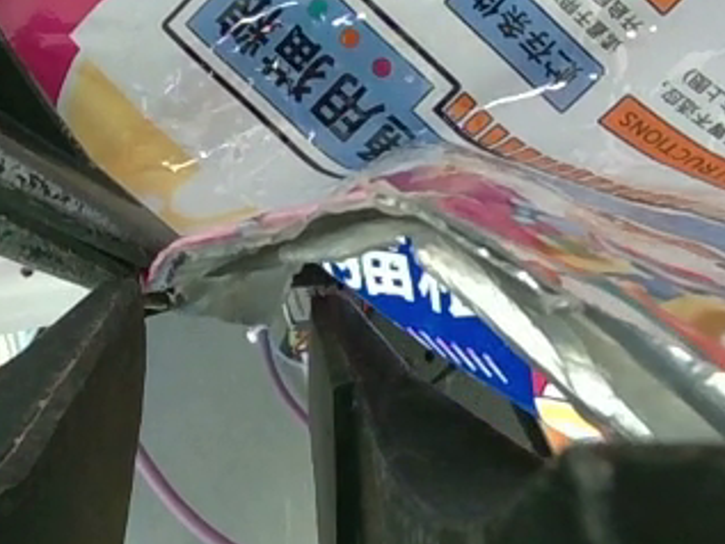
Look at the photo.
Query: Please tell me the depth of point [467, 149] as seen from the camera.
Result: 179 millimetres
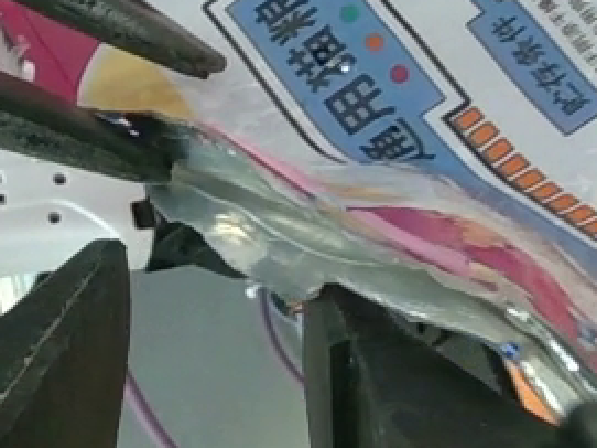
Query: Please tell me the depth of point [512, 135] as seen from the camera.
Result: 187 millimetres
